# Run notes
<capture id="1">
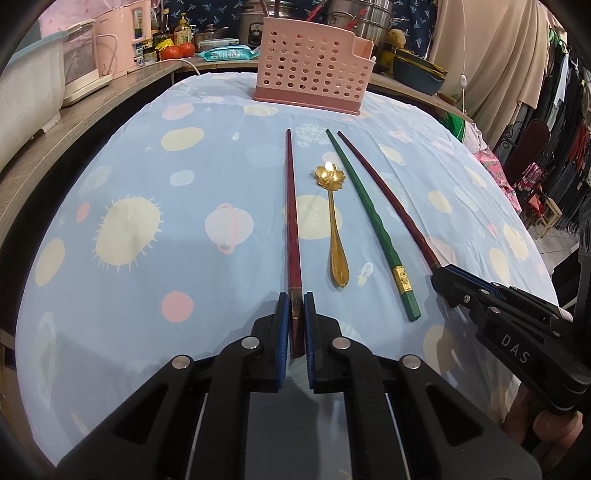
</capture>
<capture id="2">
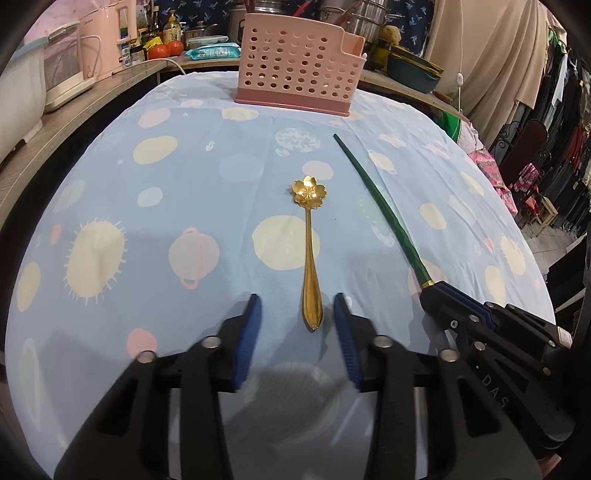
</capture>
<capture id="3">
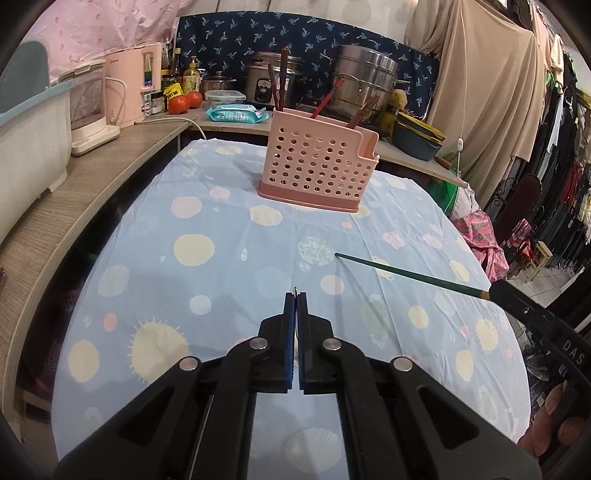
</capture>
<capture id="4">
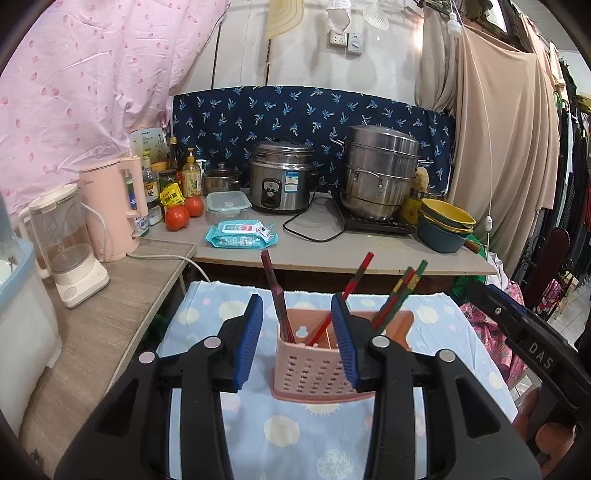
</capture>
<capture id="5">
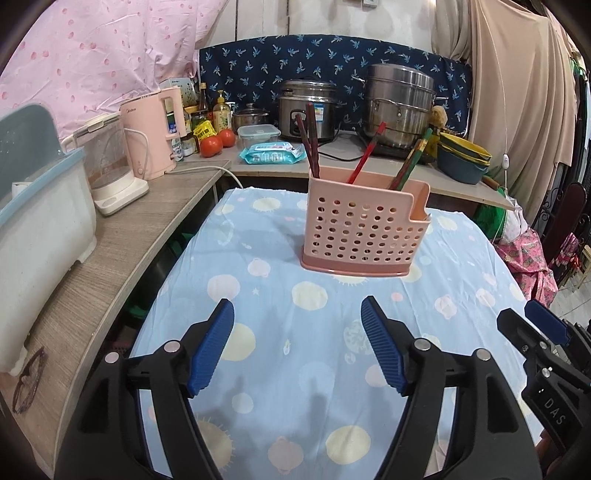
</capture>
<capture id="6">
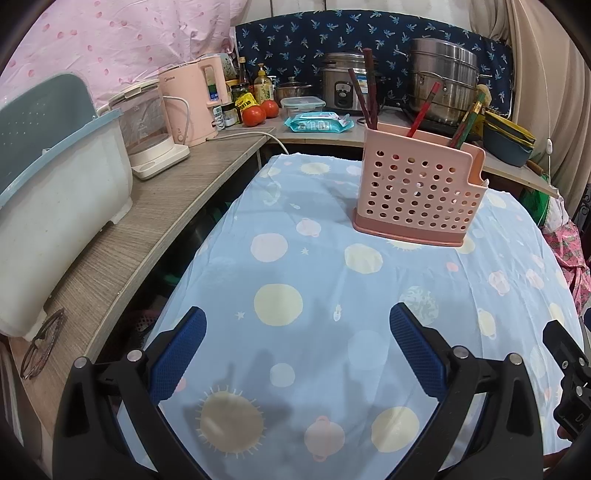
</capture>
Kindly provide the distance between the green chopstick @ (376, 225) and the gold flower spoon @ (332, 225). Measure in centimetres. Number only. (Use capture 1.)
3.7
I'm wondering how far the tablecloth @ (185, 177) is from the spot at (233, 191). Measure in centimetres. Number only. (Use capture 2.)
4.9
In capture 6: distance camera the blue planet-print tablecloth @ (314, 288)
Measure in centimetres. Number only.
25.1
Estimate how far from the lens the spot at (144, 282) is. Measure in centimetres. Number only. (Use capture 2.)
11.7
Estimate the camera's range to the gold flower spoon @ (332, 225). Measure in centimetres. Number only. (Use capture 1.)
17.1
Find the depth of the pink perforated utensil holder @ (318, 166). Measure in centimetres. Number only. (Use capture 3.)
34.5
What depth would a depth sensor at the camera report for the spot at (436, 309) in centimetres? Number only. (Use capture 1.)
13.7
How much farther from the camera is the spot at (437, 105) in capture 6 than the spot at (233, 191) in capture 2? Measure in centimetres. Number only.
39.9
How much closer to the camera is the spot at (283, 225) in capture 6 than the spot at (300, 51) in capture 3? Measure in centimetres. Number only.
53.2
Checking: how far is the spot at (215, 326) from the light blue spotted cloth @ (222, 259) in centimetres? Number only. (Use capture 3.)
8.9
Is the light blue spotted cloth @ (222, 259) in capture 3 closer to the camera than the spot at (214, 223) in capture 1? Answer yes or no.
no
